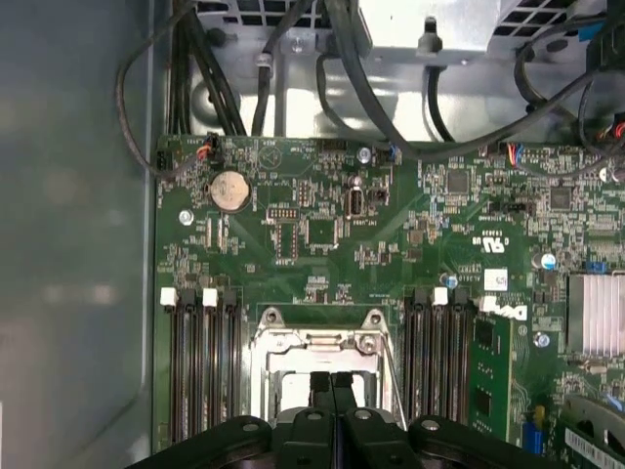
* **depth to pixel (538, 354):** 21.1 centimetres
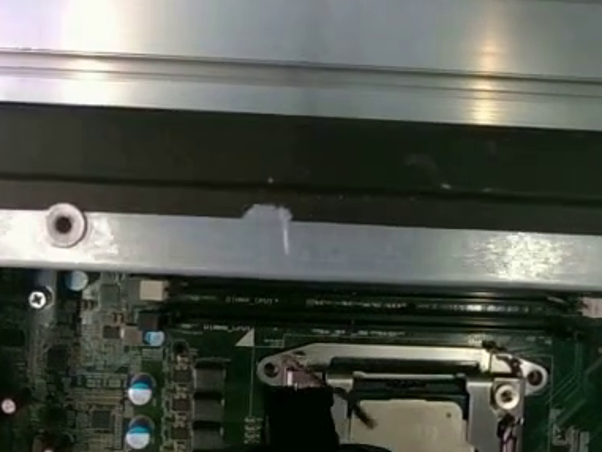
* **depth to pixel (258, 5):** 24.3 centimetres
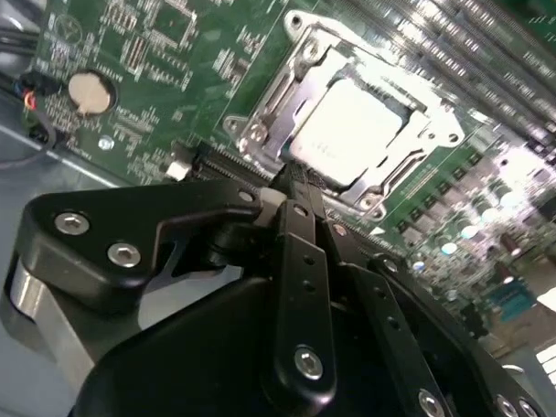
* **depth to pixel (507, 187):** 19.0 centimetres
